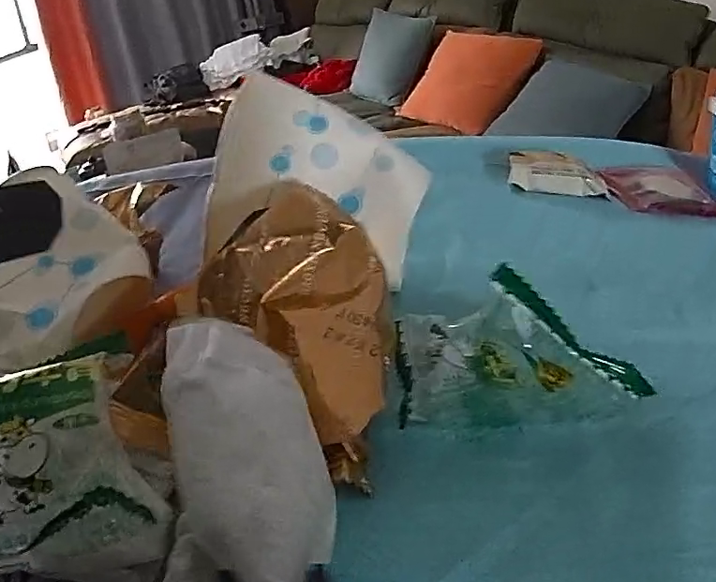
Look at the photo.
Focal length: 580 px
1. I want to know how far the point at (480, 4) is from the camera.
Close to 76.0 inches.
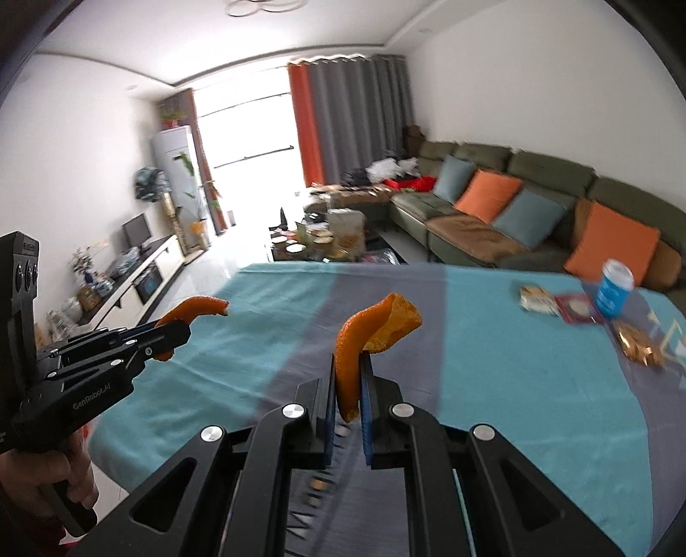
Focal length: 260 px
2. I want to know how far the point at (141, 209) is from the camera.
Close to 88.1 inches.
